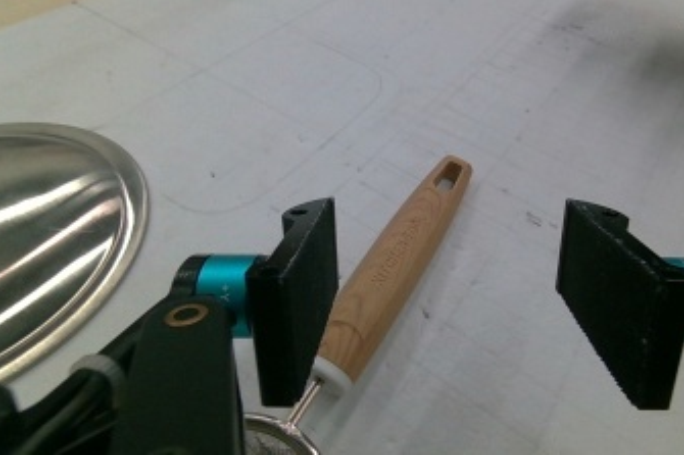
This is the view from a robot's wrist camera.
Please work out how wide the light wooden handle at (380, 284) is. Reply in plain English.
It measures about 0.023 meters.

